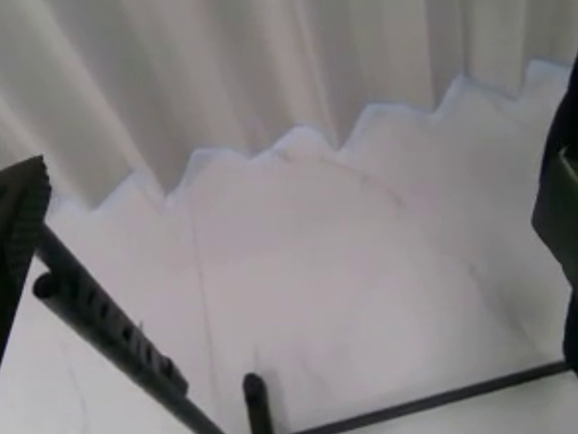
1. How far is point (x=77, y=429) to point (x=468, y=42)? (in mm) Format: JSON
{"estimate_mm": 1112}
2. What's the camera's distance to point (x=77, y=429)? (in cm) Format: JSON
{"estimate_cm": 119}
